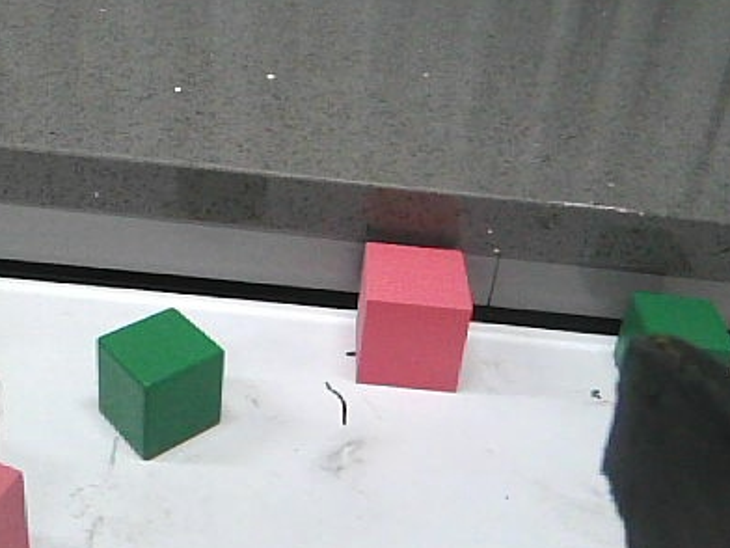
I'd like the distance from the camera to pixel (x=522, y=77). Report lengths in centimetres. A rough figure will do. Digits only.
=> 72
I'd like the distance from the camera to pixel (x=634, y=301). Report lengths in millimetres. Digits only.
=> 559
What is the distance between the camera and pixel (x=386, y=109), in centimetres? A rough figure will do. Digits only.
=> 64
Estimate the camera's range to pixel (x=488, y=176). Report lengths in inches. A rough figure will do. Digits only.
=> 22
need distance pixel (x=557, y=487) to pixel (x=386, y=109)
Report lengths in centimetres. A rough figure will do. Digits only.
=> 28
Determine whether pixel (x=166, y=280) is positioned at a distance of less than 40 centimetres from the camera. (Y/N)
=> N.
